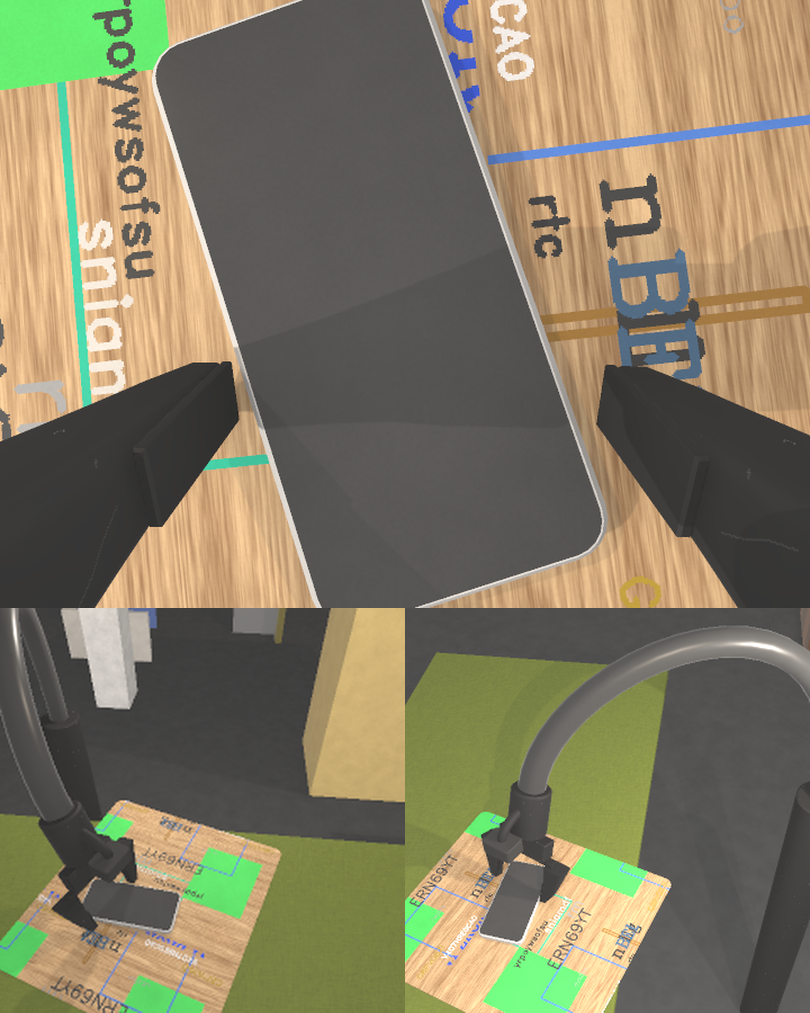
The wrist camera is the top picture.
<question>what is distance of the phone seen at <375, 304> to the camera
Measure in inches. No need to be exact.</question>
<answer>Estimated at 4 inches.</answer>
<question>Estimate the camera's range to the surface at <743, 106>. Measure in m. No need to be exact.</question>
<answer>It's 0.10 metres away.</answer>
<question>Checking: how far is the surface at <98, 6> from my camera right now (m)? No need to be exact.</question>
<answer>Estimated at 0.11 metres.</answer>
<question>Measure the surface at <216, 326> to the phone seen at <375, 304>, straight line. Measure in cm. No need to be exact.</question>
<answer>approx 4 centimetres</answer>
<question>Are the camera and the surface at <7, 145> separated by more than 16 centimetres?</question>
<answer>no</answer>
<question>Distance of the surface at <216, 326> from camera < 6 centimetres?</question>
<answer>no</answer>
